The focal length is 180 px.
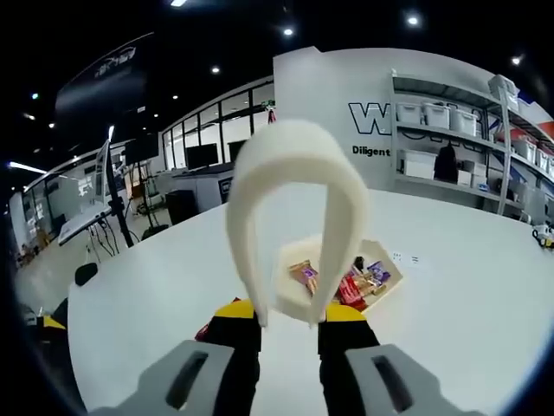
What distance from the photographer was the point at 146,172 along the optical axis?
3388 millimetres

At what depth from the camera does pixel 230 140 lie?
3689mm

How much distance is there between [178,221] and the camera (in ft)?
7.46

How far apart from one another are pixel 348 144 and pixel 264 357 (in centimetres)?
244.4

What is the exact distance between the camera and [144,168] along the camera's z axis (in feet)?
10.88

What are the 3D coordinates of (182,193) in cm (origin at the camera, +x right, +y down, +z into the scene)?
(-140.9, -32.9, 213.1)

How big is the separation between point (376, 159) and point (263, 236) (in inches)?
84.48

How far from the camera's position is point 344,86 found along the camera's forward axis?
6.115 ft

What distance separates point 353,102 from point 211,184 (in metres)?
2.07

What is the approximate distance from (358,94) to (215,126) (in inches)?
130.86

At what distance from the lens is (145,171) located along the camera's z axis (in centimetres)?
336.2

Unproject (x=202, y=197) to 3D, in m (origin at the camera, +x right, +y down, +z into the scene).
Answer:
(-1.081, -0.270, 2.142)

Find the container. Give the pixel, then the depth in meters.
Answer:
(299, 299), 0.251 meters

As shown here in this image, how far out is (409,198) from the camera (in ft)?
2.31

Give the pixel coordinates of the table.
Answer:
(467, 303)

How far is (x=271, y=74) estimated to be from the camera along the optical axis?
2.60m

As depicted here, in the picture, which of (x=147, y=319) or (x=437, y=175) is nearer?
(x=147, y=319)

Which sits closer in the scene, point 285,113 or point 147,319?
point 147,319

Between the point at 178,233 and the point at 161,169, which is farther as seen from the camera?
the point at 161,169
